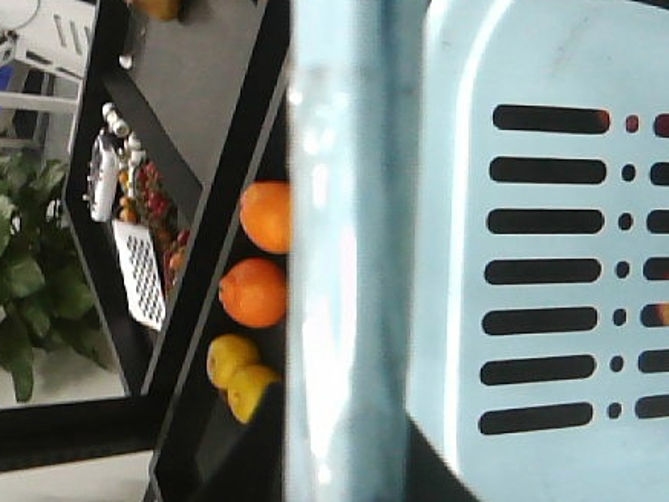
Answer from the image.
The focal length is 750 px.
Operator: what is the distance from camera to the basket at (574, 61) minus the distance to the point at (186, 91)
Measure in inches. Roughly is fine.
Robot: -44in
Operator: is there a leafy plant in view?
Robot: yes, there's a green leafy plant over on the left.
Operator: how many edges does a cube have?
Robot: twelve
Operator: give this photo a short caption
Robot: slotted basket beside some fruit
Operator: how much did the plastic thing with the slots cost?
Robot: can't tell from a photo
